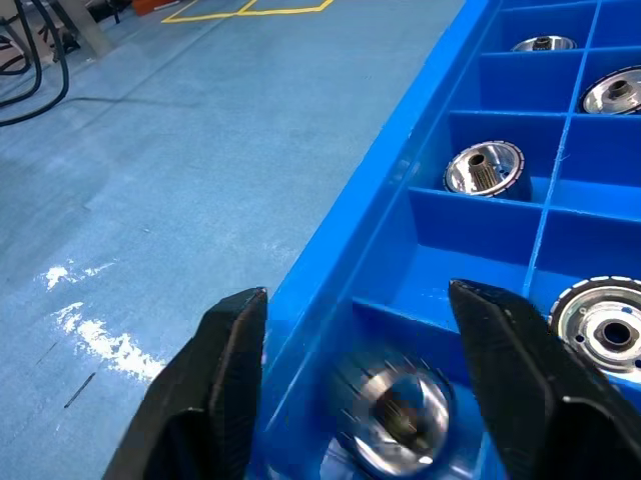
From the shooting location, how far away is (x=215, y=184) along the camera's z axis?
294 mm

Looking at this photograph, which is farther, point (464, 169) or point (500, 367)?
point (464, 169)

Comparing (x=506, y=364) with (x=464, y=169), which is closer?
(x=506, y=364)

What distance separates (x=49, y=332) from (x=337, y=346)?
0.657 ft

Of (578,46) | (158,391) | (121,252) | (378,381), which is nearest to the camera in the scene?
(158,391)

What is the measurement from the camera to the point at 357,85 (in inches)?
13.70

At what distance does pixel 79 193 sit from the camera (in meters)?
0.339

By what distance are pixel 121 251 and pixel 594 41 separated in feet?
1.016

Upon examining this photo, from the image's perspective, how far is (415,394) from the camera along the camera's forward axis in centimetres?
11.6

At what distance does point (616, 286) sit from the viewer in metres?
0.128

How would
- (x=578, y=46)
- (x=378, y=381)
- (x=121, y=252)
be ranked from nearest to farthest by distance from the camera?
(x=378, y=381)
(x=578, y=46)
(x=121, y=252)

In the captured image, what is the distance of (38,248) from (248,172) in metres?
0.173

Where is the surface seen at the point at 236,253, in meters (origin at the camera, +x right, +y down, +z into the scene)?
(-0.052, 0.006, 0.238)

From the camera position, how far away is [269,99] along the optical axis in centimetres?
37.1

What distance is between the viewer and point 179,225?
0.890 feet

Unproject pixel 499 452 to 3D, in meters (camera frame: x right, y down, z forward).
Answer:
(0.034, 0.040, 0.074)

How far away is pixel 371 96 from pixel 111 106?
0.327 m

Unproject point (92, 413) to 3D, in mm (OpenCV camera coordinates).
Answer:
(-112, 83, 188)

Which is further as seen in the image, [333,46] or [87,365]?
[333,46]

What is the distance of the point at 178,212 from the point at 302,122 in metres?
0.126

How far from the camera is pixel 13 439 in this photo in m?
0.191

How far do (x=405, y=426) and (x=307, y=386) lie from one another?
30 mm

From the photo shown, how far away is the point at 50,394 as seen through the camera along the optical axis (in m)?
0.202
